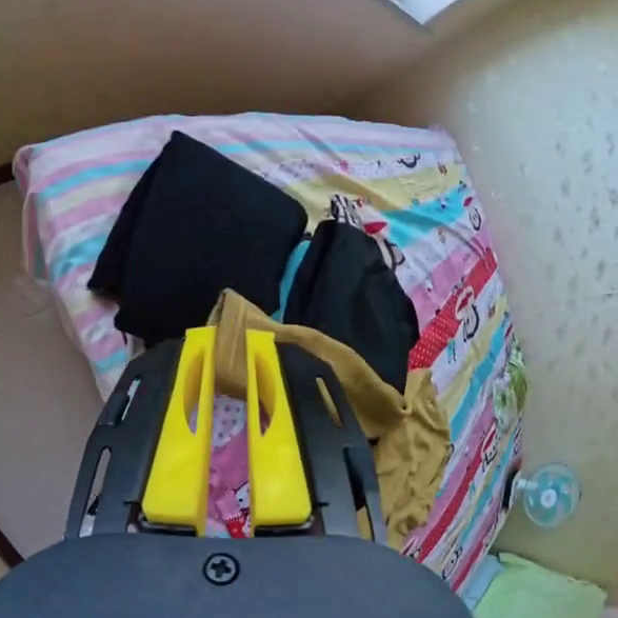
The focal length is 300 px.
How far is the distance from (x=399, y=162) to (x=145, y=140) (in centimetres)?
90.7

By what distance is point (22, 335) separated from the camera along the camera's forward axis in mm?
722

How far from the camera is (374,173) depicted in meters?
0.924

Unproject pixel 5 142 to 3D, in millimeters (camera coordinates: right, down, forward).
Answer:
(-1089, -703, 637)

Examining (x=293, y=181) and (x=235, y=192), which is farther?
(x=293, y=181)

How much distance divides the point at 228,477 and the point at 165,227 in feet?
1.502

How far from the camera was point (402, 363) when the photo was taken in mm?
602

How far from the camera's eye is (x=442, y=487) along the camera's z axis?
1.020 metres

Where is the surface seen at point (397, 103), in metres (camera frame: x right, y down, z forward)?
(0.641, -1.323, 1.700)

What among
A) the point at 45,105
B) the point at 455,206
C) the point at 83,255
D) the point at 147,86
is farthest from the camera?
the point at 455,206

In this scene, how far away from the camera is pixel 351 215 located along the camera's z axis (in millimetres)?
576

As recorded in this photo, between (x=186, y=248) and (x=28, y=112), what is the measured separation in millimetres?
1037

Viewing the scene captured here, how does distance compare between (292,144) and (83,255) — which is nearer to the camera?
(83,255)

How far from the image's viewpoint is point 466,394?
1184 millimetres

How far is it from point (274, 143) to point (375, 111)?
1593mm

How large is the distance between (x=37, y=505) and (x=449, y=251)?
192.2 cm

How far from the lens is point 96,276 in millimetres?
353

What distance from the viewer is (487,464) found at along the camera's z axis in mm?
1348

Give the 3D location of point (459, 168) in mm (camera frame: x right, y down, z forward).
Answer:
(896, -797, 1555)

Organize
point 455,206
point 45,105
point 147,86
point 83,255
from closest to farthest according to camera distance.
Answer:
point 83,255 → point 45,105 → point 147,86 → point 455,206

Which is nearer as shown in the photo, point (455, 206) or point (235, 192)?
point (235, 192)

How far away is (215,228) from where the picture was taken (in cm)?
44.5

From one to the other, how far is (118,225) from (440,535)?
1.524 m
